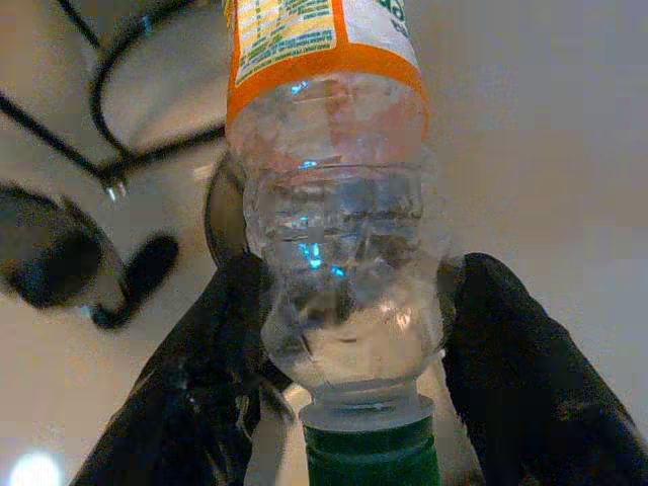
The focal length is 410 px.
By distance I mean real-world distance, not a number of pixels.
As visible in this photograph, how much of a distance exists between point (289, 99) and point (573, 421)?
82mm

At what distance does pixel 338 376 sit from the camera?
83 mm

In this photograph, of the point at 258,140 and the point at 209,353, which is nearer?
the point at 209,353

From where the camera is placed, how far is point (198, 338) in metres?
0.068

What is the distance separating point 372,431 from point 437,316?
2.6 centimetres

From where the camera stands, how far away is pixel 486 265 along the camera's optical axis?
8.6 cm

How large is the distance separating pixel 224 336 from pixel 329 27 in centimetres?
7.1

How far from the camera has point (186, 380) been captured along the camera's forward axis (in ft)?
0.202

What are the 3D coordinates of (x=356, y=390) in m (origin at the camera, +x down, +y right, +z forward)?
(0.031, 0.007, 0.083)

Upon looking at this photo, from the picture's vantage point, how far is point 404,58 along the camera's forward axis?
10.0 cm

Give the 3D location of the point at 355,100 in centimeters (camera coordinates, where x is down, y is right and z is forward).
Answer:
(-3.1, 0.7, 9.2)

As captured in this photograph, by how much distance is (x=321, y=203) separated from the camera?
0.090 meters

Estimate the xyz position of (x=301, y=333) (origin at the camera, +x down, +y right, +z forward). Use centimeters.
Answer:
(2.0, -0.5, 8.6)

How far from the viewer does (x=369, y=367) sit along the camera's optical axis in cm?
8.4

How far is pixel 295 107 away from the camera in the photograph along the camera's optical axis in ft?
0.310

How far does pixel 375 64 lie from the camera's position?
93 mm

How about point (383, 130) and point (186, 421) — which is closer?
point (186, 421)

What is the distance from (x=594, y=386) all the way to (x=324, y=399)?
4.8cm

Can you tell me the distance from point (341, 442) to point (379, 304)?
2.7cm

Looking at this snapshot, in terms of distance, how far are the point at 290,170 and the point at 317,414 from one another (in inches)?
2.08

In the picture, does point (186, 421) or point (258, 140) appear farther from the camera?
point (258, 140)
